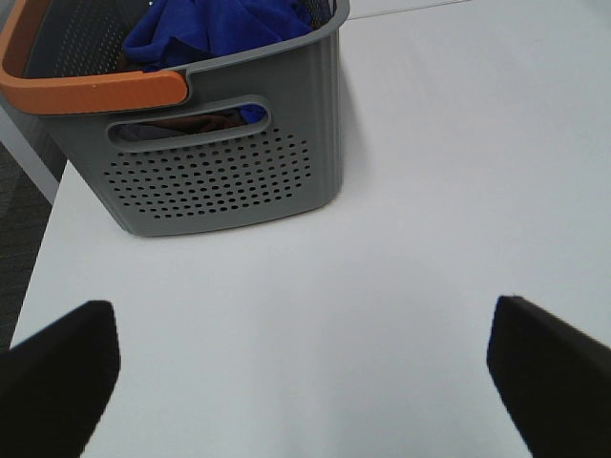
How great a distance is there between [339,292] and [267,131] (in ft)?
0.493

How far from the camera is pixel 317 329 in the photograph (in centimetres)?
38.6

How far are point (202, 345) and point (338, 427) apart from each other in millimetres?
126

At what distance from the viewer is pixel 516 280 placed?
0.396 metres

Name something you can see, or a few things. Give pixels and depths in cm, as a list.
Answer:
- orange handle [91, 91]: 31.2 cm

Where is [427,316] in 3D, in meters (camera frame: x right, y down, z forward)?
(0.100, 0.088, 0.383)

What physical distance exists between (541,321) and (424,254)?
325mm

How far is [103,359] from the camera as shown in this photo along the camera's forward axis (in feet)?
0.367

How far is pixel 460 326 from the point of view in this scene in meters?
0.375

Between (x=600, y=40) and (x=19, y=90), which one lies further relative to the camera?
(x=600, y=40)

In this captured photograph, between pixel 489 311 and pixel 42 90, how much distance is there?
365 millimetres

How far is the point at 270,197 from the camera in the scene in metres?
0.431

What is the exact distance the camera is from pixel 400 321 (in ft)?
1.257

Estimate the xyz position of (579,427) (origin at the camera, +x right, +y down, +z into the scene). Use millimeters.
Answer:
(51, 41, 88)

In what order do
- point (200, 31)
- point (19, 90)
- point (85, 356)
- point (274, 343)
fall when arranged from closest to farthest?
point (85, 356)
point (19, 90)
point (274, 343)
point (200, 31)

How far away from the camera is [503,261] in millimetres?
408

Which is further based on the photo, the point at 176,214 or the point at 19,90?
the point at 176,214

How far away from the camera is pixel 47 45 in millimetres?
416
